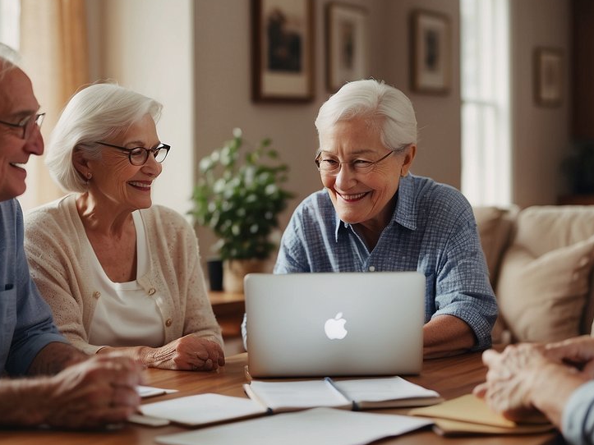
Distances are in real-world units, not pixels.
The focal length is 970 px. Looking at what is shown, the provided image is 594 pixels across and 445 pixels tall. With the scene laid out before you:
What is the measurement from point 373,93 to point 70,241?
78 cm

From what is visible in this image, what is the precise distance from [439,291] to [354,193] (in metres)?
0.30

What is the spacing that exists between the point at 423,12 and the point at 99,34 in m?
2.03

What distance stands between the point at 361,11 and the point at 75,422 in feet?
14.8

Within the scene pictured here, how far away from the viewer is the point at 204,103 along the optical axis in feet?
15.0

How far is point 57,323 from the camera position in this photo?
83.8 inches

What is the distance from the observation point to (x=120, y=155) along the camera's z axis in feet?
7.48

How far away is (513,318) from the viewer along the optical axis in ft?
11.3

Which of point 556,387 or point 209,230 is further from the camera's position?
point 209,230

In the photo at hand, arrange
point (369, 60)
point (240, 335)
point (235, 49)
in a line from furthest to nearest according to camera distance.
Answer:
point (369, 60), point (235, 49), point (240, 335)

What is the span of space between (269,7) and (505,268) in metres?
2.05

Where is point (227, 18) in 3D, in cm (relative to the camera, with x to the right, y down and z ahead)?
(-34, -98, 468)

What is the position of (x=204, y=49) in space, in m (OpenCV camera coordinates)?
(-0.43, -0.81, 4.55)

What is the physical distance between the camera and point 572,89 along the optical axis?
7.49 metres

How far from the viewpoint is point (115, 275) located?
2.30 meters

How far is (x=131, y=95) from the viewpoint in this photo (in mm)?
2323

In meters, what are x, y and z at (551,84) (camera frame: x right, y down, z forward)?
(1.88, -1.02, 7.08)

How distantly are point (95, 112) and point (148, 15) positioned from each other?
240 centimetres

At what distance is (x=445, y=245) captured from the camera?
7.49 ft

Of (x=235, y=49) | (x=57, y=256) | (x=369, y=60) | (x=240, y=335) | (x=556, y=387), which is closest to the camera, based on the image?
(x=556, y=387)

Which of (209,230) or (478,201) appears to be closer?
(209,230)

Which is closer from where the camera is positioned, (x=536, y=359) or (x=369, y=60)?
(x=536, y=359)

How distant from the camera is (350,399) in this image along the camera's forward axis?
1608mm
